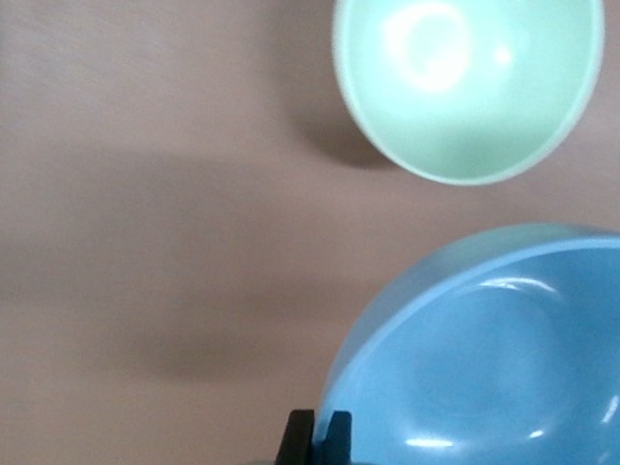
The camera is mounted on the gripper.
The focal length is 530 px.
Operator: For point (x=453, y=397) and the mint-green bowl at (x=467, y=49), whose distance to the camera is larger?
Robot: the mint-green bowl at (x=467, y=49)
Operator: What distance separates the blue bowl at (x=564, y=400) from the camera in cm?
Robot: 19.0 centimeters
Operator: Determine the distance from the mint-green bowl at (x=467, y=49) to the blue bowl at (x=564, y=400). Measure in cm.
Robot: 20.0 centimeters
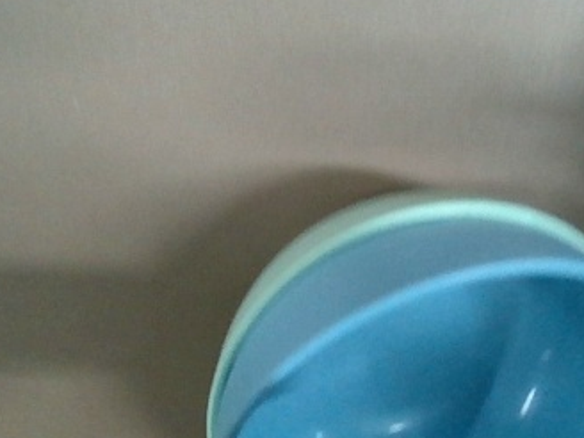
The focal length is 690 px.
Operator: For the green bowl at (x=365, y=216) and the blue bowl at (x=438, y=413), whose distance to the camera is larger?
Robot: the blue bowl
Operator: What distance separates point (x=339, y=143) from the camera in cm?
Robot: 22.1 centimeters
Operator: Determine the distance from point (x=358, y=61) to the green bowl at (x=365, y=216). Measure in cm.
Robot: 5.3 centimeters
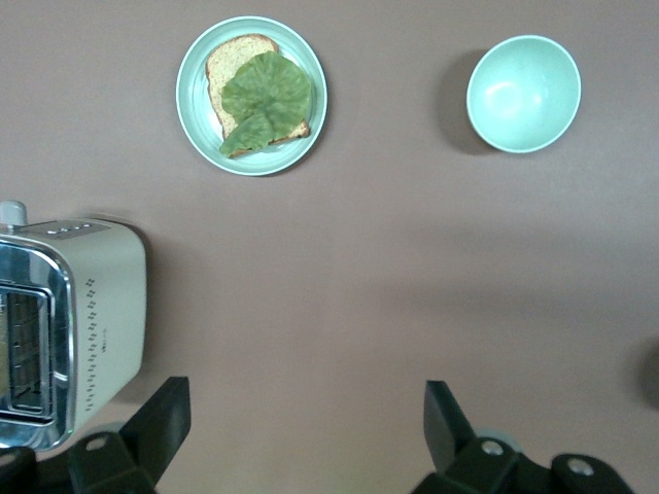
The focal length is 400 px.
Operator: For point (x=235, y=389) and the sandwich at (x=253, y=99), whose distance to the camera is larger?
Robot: point (x=235, y=389)
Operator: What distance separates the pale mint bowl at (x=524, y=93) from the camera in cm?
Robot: 52.1 centimeters
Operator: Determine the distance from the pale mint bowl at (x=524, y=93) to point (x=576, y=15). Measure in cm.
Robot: 11.5 centimeters
